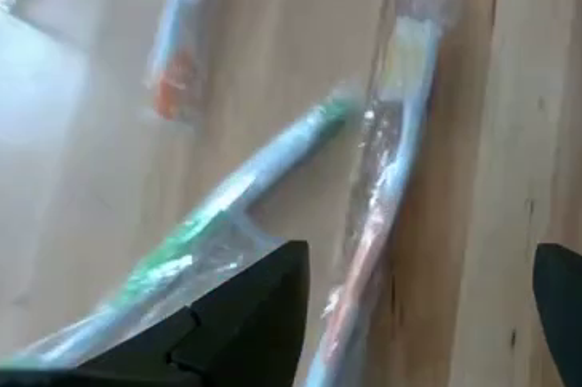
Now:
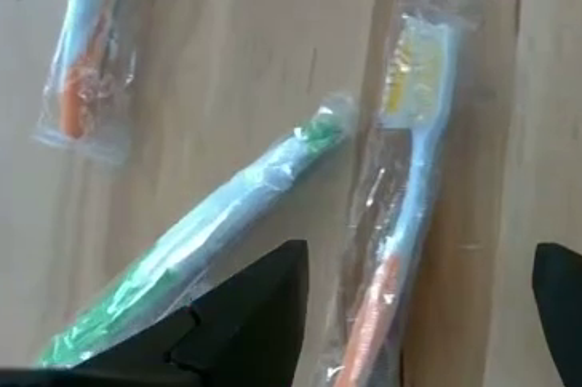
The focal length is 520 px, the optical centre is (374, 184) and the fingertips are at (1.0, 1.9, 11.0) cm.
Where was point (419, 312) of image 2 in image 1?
[408, 242]
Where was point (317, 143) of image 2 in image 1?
[330, 115]
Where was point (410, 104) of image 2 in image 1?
[400, 82]
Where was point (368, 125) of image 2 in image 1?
[369, 103]
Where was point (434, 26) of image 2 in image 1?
[417, 23]
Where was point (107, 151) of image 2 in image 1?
[187, 128]
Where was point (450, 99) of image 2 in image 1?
[431, 80]
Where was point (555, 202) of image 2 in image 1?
[522, 163]
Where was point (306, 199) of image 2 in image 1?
[322, 159]
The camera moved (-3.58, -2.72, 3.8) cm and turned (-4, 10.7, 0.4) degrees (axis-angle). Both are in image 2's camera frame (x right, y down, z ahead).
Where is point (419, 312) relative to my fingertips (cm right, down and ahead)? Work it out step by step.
Match in image 1: (408, 242)
Lens distortion: small
Without the rotation = (408, 242) rotated by (4, -10.7, -0.4) degrees = (311, 206)
Shift in x = 311 - 419 = -108 px
Pixels from centre = 311 - 374 = -63 px
Depth = (focal length * move right - pixels from centre * move ahead) / shift = (520 * (-3.58) - (-63) * 3.8) / (-108) = (-1861.6 - (-239.4)) / (-108) = -1622.2 / (-108) = 15.0 cm
Right of the camera = (x - centre x) * depth / focal length = (419 - 374) * 15.0 / 520 = 1.3 cm
Down from the camera = (y - centre y) * depth / focal length = (312 - 184) * 15.0 / 520 = 3.7 cm
From the fingertips = (right, down, depth) - fingertips = (1.3, 3.7, 15.0) - (1.0, 1.9, 11.0) = (0.3, 1.8, 4.0) cm
Between the fingers? no
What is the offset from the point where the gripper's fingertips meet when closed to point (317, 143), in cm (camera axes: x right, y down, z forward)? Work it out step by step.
Match in image 1: (330, 115)
Lens distortion: small
Without the rotation = (330, 115) rotated by (4, -10.7, -0.4) degrees = (228, 75)
Shift in x = 228 - 317 = -89 px
Pixels from centre = 228 - 374 = -146 px
Depth = (focal length * move right - pixels from centre * move ahead) / shift = (520 * (-3.58) - (-146) * 3.8) / (-89) = (-1861.6 - (-554.8)) / (-89) = -1306.8 / (-89) = 14.7 cm
Right of the camera = (x - centre x) * depth / focal length = (317 - 374) * 14.7 / 520 = -1.6 cm
Down from the camera = (y - centre y) * depth / focal length = (143 - 184) * 14.7 / 520 = -1.2 cm
From the fingertips = (right, down, depth) - fingertips = (-1.6, -1.2, 14.7) - (1.0, 1.9, 11.0) = (-2.6, -3.1, 3.7) cm
Between the fingers? no
